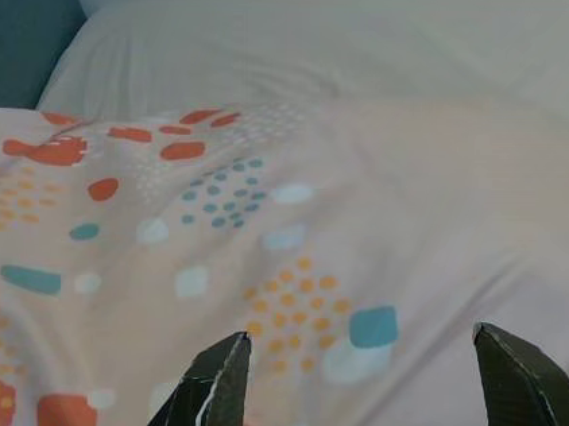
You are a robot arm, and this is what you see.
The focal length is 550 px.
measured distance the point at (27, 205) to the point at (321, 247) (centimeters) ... 16.2
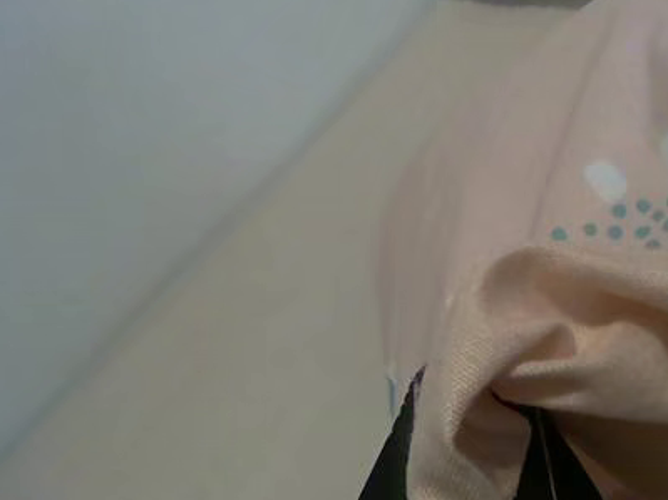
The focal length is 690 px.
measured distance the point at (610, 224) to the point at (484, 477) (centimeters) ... 7.7
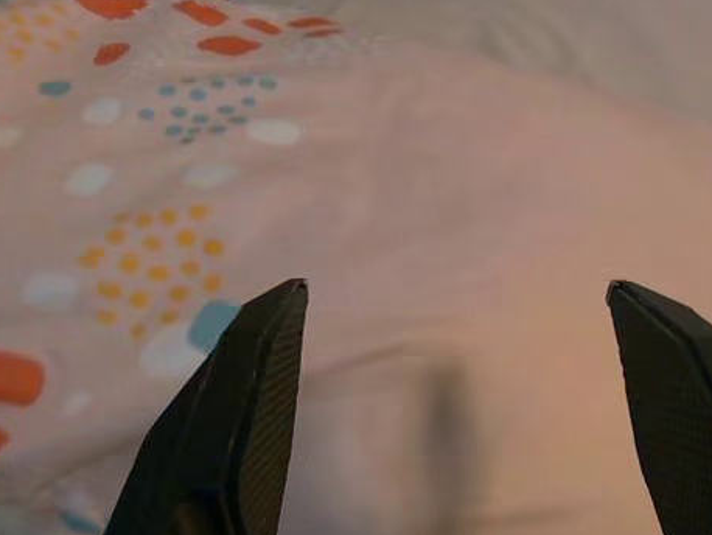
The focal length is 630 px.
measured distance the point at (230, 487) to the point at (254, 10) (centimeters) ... 36.1
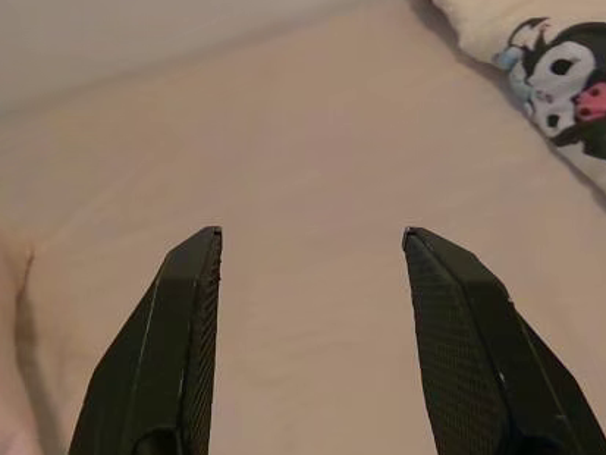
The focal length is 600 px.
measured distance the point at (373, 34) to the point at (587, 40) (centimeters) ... 33.6
